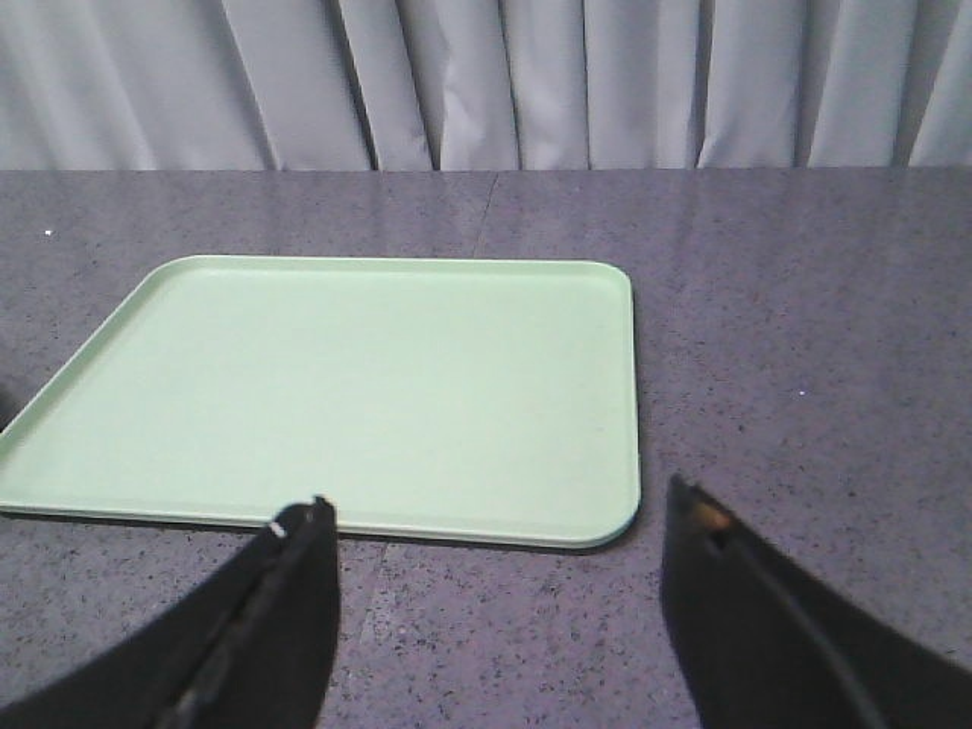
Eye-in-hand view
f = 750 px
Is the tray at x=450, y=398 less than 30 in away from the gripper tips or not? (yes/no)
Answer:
yes
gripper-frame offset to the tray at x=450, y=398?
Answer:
left 1.0 in, down 4.7 in and forward 12.6 in
